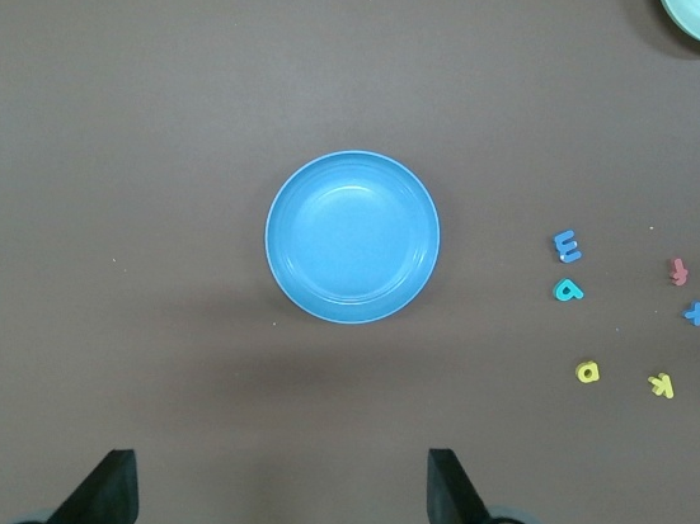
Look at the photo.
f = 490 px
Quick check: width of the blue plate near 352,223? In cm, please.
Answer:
About 20 centimetres.
